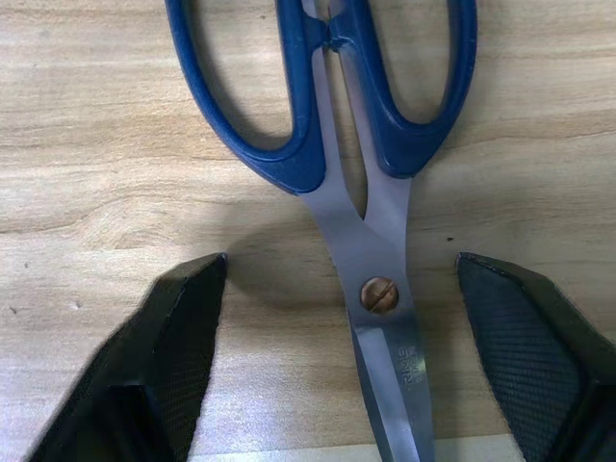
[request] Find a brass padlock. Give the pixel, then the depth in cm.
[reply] Brass padlock not visible.
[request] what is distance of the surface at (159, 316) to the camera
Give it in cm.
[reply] 7
